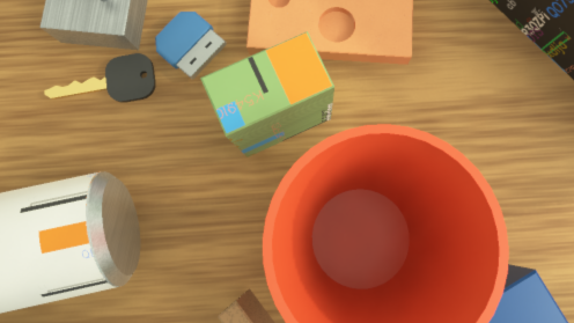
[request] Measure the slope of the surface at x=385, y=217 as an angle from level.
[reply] approx. 0°
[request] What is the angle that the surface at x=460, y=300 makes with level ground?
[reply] approx. 83°
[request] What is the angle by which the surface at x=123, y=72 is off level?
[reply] approx. 0°
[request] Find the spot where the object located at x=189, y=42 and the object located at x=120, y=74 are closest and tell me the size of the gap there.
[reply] approx. 0.6 centimetres
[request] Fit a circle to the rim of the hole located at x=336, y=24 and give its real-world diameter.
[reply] approx. 2.0 centimetres
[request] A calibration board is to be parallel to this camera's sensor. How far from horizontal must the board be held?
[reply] approx. 8°
